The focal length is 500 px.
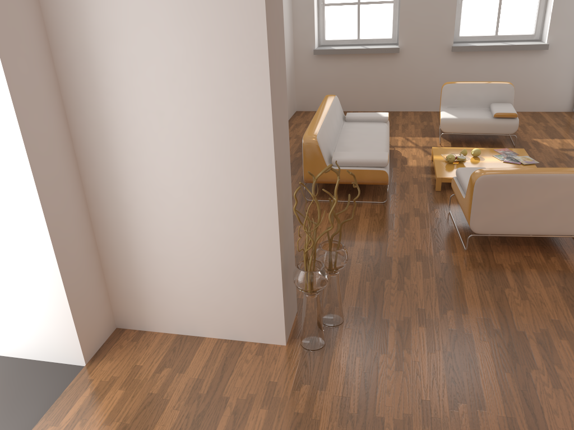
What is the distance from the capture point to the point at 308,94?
830 centimetres

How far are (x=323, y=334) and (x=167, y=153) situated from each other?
1362 millimetres

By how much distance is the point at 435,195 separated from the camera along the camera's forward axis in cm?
490

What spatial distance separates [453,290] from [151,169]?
215 cm

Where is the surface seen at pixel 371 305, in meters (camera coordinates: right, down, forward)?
(0.56, 0.60, 3.29)

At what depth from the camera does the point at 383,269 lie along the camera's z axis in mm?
3704

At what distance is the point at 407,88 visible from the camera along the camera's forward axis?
792cm

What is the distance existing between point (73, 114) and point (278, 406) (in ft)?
6.10

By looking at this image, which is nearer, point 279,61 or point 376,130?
point 279,61

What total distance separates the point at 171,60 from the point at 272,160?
2.23 ft

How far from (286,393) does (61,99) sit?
193 cm

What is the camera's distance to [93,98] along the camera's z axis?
2551 millimetres

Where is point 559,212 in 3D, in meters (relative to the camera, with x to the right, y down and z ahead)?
(1.98, -0.02, 3.62)

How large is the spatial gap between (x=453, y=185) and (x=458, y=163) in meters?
0.98

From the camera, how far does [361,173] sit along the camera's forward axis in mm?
4702

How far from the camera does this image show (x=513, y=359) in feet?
9.09

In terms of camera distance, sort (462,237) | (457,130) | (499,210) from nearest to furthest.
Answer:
(499,210)
(462,237)
(457,130)

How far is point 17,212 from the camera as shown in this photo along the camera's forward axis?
8.27ft

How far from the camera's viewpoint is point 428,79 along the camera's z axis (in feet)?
25.6

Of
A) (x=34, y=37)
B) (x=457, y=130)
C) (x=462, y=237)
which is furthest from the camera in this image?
(x=457, y=130)

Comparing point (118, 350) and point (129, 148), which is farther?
point (118, 350)

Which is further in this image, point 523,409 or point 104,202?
point 104,202

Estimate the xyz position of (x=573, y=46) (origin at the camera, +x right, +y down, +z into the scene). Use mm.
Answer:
(4145, -2443, 7186)
